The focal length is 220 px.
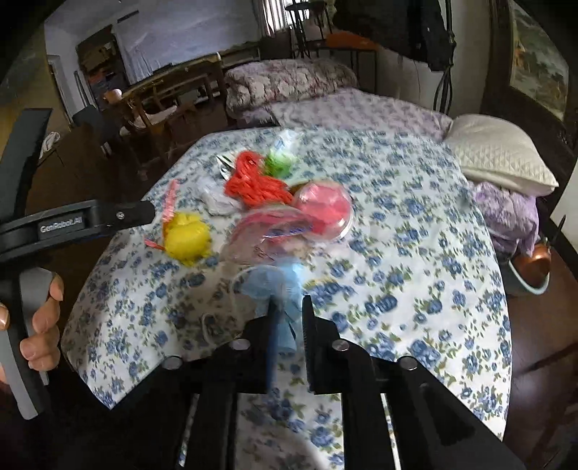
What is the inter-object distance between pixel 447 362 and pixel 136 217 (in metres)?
0.25

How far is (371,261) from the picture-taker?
7.01 inches

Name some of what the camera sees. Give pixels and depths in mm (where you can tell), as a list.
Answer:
- clear pink-tinted packet (275,231)
- round pink lid (325,210): 172 mm
- light blue face mask (275,289): 124 mm

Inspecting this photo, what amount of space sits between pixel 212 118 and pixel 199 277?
242.1 centimetres

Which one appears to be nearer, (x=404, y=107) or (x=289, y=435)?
(x=289, y=435)

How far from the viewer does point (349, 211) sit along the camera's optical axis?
178 mm

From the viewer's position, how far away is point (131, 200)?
4.098 feet

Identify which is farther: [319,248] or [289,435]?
[319,248]

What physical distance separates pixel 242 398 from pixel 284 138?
9.22 inches

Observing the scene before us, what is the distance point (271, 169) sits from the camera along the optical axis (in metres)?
0.20

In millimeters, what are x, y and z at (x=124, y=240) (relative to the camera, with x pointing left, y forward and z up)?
(227, 243, 9)

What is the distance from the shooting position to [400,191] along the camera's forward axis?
229 millimetres

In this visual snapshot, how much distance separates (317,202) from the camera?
172mm

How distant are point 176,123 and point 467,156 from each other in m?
2.10

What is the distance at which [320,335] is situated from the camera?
3.42 inches

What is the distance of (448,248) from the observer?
0.17m

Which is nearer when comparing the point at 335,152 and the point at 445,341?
the point at 445,341

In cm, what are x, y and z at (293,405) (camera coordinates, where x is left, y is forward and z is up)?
(-0.2, 11.9, -10.4)
